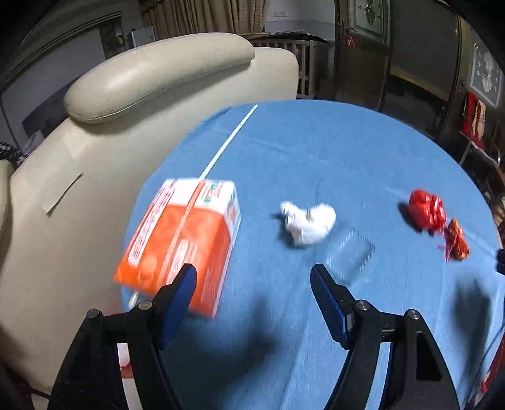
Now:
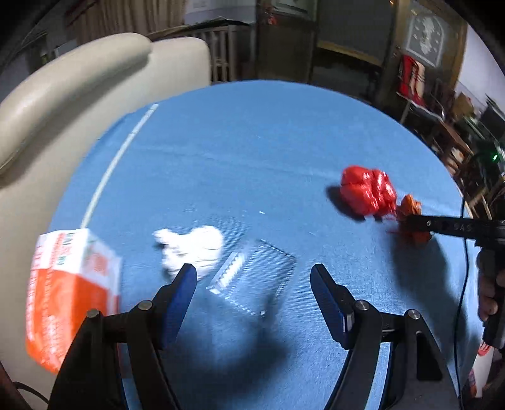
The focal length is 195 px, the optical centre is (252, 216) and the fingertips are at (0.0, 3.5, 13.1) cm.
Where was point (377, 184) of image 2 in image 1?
[434, 206]
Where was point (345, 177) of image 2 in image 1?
[412, 196]
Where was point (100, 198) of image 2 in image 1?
[214, 167]
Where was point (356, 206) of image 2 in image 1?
[418, 219]
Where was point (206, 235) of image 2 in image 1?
[326, 211]
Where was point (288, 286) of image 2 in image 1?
[367, 265]
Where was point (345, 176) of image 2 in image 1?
[413, 196]
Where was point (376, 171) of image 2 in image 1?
[435, 196]
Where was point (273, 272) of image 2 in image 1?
[358, 253]
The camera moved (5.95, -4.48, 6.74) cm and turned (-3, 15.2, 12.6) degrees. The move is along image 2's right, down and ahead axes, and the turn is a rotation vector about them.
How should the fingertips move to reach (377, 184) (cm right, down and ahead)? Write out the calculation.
Same point in image 1: (434, 206)
Lens distortion: too large to triangulate
Depth by eye ≈ 19.2 cm
Right of the camera ≈ 14.7 cm
Down from the camera ≈ -3.7 cm
From the fingertips = (right, down, depth) − fingertips = (14.7, -3.7, 19.2) − (0.0, 3.5, 13.1) = (14.7, -7.2, 6.1) cm
Between the fingers? no
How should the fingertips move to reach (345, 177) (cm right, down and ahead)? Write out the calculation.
Same point in image 1: (412, 196)
Lens distortion: too large to triangulate
Depth by eye ≈ 20.5 cm
Right of the camera ≈ 10.8 cm
Down from the camera ≈ -4.5 cm
From the fingertips = (right, down, depth) − fingertips = (10.8, -4.5, 20.5) − (0.0, 3.5, 13.1) = (10.8, -8.0, 7.4) cm
Between the fingers? no
